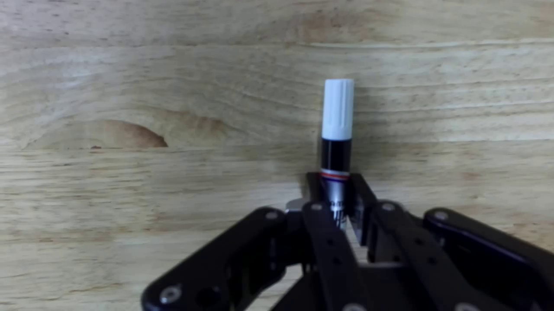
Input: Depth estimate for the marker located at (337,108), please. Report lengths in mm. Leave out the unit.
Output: 153
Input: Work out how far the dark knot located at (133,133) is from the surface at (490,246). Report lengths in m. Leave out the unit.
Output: 0.163
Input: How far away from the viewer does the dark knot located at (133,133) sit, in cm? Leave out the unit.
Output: 16.7
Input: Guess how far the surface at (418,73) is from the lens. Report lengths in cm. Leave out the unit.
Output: 15.7
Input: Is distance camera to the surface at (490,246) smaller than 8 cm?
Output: No
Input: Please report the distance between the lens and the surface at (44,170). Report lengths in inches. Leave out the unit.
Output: 6.8
